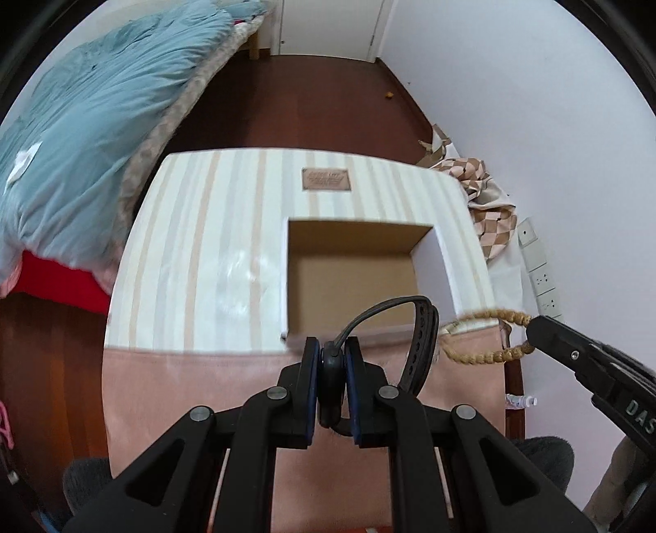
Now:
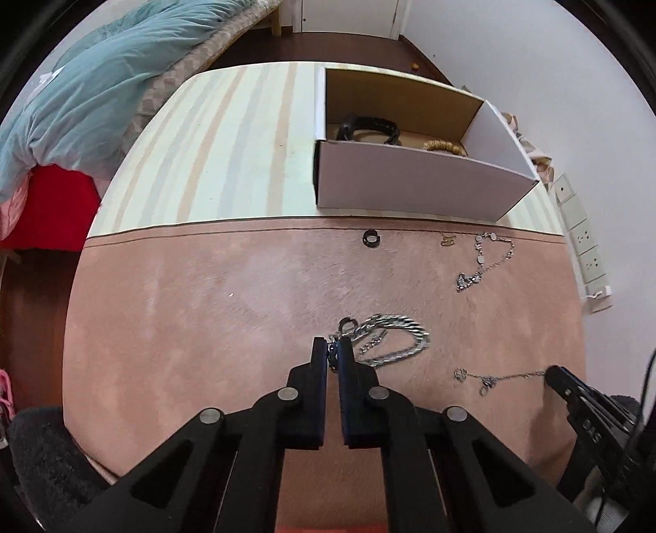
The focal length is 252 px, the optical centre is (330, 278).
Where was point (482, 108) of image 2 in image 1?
[432, 232]
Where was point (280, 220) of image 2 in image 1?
[261, 356]
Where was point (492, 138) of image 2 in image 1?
[435, 265]
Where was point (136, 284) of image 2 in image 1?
[162, 394]
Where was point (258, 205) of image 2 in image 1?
[244, 342]
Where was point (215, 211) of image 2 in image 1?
[212, 344]
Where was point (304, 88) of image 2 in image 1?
[272, 200]
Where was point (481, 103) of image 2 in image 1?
[432, 228]
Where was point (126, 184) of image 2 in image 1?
[128, 299]
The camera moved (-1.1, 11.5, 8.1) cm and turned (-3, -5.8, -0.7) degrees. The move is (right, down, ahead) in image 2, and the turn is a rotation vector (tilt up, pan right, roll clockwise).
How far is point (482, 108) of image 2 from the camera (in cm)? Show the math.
In image 1: (432, 232)
Lens distortion: too large to triangulate
Depth by eye ≈ 18.6 cm
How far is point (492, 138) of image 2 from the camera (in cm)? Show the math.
In image 1: (435, 265)
Lens distortion: too large to triangulate
Depth by eye ≈ 18.6 cm
